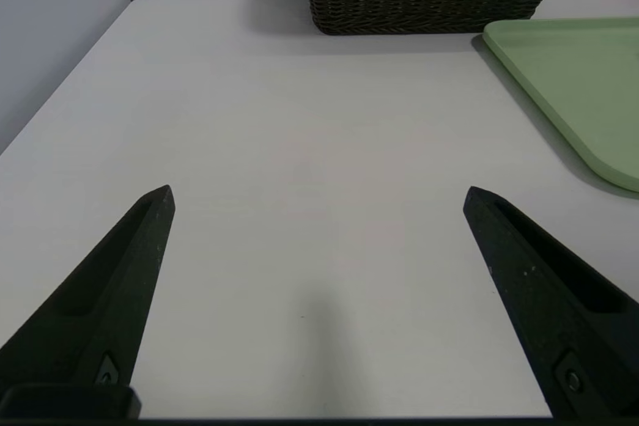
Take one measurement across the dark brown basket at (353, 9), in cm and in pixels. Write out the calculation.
Actual span ≈ 23.6 cm
Edge pixels: (311, 10), (534, 10)
Span in the image = 534 - 311 = 223 px
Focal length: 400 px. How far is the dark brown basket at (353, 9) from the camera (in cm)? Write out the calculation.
Depth = focal length * actual span / span in the image = 400 * 23.6 / 223 = 42.3 cm
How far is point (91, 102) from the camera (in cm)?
34.9
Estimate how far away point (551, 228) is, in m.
0.229
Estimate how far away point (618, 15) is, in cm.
46.6
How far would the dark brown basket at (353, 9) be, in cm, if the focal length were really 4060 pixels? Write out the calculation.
Depth = focal length * actual span / span in the image = 4060 * 23.6 / 223 = 429.7 cm
